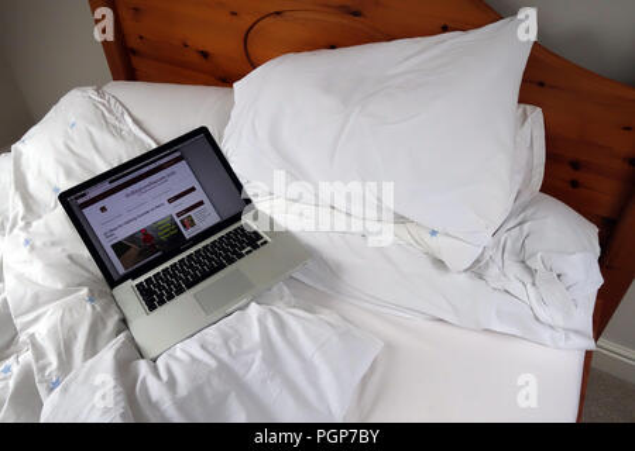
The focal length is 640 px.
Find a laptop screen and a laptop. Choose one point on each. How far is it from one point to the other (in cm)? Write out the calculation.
Laptop screen: pixel (155, 205), depth: about 134.7 cm
Laptop: pixel (178, 240), depth: about 135.6 cm
Difference across the image: about 8.8 cm
Depth difference = 135.6 - 134.7 = 0.9 cm
Distance = sqrt(difference across the image^2 + depth difference^2) = sqrt(8.8^2 + 0.9^2) = 8.8 cm
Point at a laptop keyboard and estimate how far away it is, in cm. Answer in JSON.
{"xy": [198, 267], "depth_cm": 131.9}
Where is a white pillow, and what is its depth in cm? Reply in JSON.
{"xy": [392, 123], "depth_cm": 123.8}
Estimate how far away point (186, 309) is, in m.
1.243
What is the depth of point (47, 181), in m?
1.454
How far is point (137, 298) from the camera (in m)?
1.270
